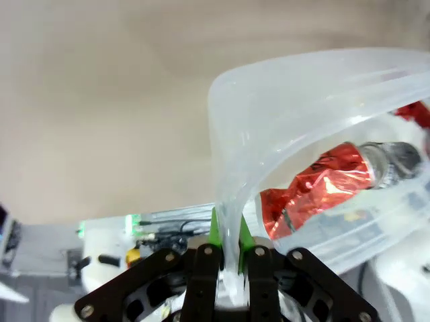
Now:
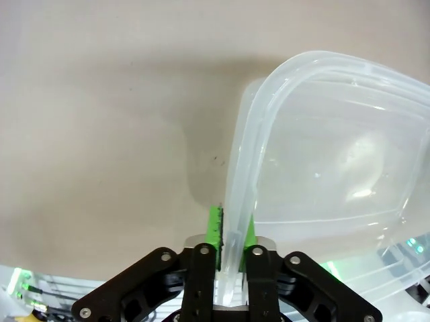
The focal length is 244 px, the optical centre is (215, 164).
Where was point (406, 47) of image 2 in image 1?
[414, 62]
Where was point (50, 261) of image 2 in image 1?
[203, 196]
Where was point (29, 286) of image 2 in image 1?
[139, 222]
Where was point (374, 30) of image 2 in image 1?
[397, 58]
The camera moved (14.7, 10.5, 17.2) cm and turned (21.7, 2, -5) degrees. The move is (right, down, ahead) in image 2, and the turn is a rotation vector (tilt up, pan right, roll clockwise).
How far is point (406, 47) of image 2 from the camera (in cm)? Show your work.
In image 1: (414, 62)
Lens distortion: too large to triangulate
Depth: about 18.7 cm
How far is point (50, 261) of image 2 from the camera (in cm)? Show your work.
In image 1: (203, 196)
Lens distortion: too large to triangulate
Depth: about 22.7 cm
